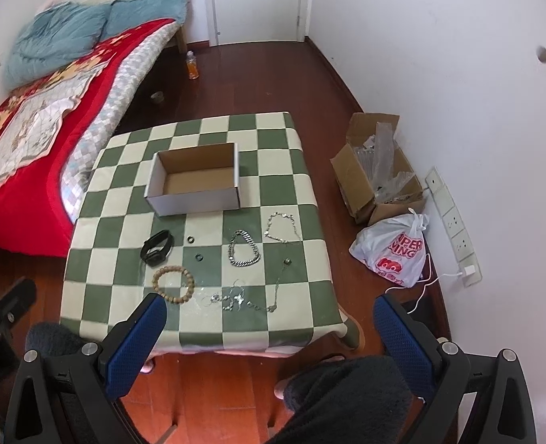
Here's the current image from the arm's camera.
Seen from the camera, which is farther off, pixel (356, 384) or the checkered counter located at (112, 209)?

checkered counter located at (112, 209)

